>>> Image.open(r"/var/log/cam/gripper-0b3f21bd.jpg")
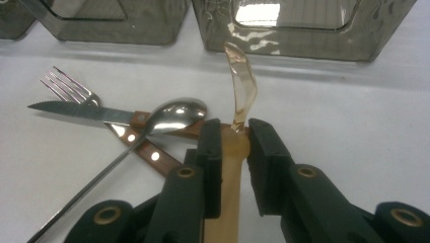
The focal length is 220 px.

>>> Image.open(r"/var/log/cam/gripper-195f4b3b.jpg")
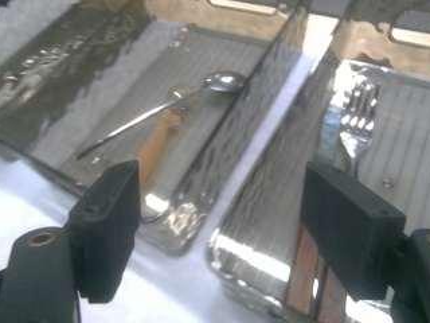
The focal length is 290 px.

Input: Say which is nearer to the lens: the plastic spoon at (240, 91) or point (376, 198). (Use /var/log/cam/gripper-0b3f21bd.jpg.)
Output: the plastic spoon at (240, 91)
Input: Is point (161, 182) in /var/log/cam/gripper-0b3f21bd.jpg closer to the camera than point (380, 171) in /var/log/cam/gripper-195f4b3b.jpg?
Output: yes
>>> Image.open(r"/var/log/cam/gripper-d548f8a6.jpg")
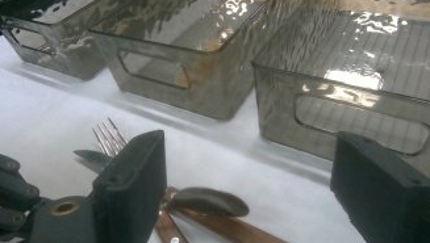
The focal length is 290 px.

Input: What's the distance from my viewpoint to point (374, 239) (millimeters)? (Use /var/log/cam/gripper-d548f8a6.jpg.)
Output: ~76 mm
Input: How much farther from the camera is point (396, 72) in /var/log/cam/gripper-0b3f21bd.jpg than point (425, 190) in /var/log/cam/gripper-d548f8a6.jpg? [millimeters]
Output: 111 mm
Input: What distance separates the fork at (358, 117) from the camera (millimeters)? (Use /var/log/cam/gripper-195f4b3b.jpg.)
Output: ~266 mm
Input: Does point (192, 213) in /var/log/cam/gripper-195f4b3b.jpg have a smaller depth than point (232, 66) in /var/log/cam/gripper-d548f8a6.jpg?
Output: yes
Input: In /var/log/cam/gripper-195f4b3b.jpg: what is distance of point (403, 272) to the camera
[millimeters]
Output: ~68 mm
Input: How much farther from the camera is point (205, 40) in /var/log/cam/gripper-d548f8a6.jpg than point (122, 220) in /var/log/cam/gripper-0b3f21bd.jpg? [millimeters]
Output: 338 mm
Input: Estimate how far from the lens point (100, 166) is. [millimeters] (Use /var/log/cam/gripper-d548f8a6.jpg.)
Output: ~247 mm
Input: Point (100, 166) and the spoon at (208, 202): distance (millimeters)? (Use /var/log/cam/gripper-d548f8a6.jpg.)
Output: ~111 mm
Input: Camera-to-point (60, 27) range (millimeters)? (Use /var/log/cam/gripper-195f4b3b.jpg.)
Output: ~268 mm
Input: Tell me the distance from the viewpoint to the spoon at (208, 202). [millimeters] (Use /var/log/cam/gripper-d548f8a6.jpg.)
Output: ~190 mm
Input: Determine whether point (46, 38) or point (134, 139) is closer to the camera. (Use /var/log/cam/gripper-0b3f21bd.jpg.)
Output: point (134, 139)
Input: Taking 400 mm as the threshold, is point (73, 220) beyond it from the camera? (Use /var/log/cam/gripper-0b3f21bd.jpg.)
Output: no
